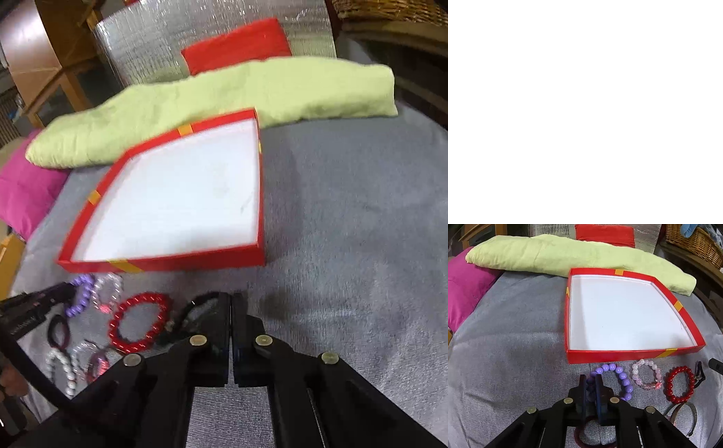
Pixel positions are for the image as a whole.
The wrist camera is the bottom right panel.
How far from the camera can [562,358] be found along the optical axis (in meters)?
0.147

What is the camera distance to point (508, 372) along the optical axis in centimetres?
12.8

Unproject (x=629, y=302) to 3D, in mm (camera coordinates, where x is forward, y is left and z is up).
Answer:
(229, -91, 73)

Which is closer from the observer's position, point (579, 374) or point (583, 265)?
point (579, 374)

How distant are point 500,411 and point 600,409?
0.410ft

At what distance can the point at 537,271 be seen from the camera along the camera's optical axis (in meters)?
0.282

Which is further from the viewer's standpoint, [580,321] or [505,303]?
[505,303]

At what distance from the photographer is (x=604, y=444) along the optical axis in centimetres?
8.2

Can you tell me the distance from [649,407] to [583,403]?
0.153ft

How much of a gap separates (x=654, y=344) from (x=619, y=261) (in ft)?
0.902

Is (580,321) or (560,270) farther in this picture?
(560,270)

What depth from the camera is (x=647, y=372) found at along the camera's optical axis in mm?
138

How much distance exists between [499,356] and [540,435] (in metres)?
0.140

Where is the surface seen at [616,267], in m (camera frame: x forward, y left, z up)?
(0.298, -0.091, 0.204)

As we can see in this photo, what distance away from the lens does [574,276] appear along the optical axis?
0.295 metres

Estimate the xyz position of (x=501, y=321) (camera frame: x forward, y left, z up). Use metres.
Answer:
(0.186, 0.162, 0.032)

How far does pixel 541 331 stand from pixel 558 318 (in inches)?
1.46

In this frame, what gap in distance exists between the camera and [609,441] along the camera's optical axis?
0.084m

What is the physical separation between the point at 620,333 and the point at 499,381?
18.7 cm

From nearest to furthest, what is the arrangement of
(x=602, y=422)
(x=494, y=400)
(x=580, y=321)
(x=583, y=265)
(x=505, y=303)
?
(x=602, y=422) → (x=494, y=400) → (x=580, y=321) → (x=505, y=303) → (x=583, y=265)

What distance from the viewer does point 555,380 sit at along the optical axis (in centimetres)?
12.9

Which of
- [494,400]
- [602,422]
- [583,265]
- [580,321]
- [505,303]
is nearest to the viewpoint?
[602,422]

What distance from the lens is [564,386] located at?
124 millimetres
